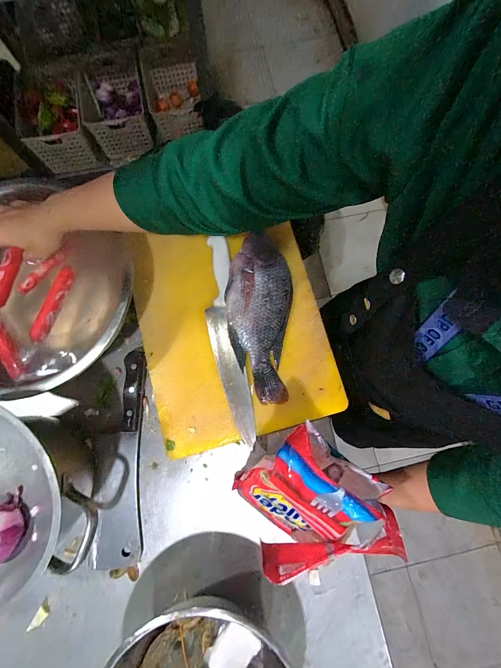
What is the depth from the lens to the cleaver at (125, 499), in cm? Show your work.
Opposite edges: (128, 353), (114, 569)
True size across the line of sight ~ 34.8 cm
Size in pixels = sqrt((128 - 114)**2 + (569 - 353)**2) = 216 px
Focal length ~ 280 px
Depth = focal length * true size / size in pixels = 280 * 34.8 / 216 = 45.1 cm
